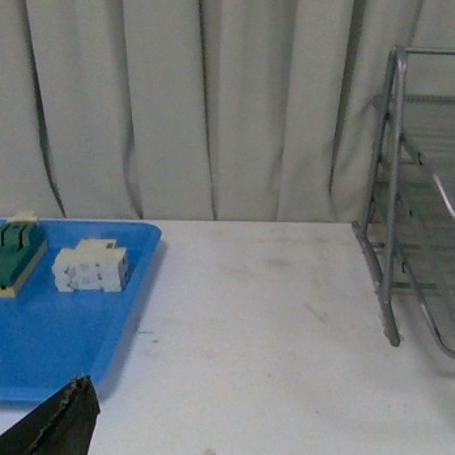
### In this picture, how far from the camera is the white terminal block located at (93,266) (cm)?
about 59.0 centimetres

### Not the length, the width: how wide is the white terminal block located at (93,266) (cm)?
about 8.3 centimetres

